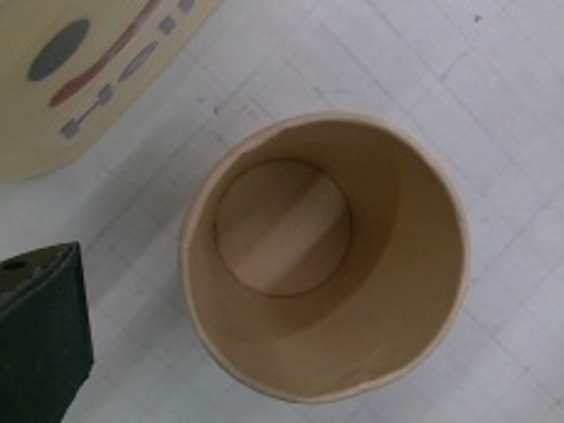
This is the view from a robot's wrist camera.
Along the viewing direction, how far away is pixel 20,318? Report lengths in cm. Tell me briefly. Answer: The range from the camera to pixel 20,318 is 7.2 centimeters.
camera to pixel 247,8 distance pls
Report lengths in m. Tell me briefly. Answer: Pixel 247,8 appears at a camera distance of 0.203 meters.
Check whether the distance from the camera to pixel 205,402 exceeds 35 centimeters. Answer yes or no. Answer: no
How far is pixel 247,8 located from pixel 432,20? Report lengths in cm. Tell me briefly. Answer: distance from pixel 247,8 to pixel 432,20 is roughly 7.3 centimeters
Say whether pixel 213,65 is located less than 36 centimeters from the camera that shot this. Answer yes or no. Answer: yes
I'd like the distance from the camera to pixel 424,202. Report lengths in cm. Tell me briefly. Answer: Pixel 424,202 sits 14.9 centimeters from the camera.
